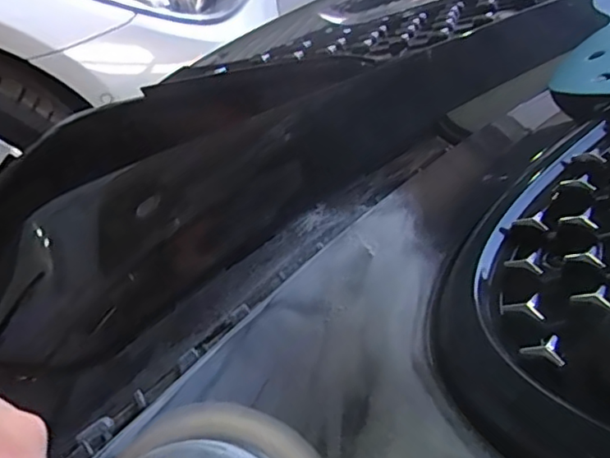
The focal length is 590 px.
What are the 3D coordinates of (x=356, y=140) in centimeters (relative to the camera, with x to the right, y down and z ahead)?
(3.2, -5.5, 36.5)

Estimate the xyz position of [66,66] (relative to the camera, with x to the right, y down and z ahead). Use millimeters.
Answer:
(-346, -238, 920)

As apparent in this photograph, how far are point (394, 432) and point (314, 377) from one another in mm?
55

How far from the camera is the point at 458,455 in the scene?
0.201 metres

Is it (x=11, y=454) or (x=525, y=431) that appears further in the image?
(x=11, y=454)

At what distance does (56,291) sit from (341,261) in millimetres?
268

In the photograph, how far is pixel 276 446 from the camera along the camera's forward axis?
239 millimetres

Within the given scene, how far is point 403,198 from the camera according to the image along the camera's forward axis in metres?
0.309

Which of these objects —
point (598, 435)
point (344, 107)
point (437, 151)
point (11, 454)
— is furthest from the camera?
point (344, 107)

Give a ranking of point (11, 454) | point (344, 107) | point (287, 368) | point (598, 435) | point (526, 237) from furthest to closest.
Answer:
point (344, 107), point (287, 368), point (526, 237), point (11, 454), point (598, 435)

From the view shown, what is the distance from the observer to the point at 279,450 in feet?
0.779

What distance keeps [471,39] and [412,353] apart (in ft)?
0.813

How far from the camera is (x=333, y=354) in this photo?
0.266 m

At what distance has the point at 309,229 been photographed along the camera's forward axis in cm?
34.1

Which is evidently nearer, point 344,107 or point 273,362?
point 273,362

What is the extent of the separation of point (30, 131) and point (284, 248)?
749mm

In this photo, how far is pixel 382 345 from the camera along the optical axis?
0.249 metres

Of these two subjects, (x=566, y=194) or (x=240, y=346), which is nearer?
(x=566, y=194)

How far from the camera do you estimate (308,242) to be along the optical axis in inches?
13.15

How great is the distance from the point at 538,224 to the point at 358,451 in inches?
4.73

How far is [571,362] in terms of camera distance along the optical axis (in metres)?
0.195

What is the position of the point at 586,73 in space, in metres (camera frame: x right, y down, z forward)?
(0.161, -0.089, 0.324)

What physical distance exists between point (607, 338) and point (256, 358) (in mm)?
161
